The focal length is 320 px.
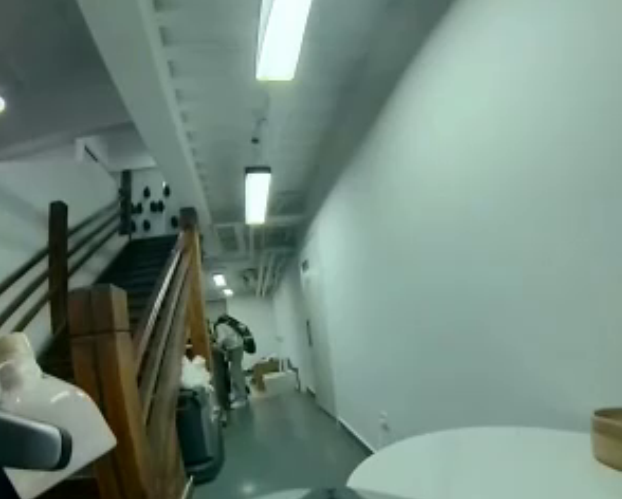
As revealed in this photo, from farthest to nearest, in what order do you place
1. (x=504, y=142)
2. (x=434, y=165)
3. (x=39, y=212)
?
(x=39, y=212)
(x=434, y=165)
(x=504, y=142)

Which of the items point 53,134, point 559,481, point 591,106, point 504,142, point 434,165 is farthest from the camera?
point 53,134

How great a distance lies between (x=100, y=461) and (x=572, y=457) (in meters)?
1.31

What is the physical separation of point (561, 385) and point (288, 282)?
165.53 inches

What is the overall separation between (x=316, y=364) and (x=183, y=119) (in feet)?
9.60

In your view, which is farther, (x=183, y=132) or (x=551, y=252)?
(x=183, y=132)

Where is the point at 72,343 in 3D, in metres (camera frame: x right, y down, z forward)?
(-0.756, 0.256, 0.852)

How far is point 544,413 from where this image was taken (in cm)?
68.4

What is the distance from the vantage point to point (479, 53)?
937 mm

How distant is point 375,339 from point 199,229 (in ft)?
8.65

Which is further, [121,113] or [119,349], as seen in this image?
[121,113]

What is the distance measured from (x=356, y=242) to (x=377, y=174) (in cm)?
54.6

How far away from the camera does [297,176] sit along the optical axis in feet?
10.80

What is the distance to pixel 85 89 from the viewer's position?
10.613ft

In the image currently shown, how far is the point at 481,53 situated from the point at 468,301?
83.3 cm

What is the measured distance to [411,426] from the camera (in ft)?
4.81

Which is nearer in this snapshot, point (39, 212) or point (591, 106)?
point (591, 106)

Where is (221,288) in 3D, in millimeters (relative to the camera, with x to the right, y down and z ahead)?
(-1378, 565, 4805)

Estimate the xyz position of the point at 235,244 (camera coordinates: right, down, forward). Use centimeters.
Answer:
(-106.2, -9.3, 456.0)

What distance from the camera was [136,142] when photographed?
4517 millimetres

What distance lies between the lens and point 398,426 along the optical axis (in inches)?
63.62

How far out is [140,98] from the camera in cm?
160.7

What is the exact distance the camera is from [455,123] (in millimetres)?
1097
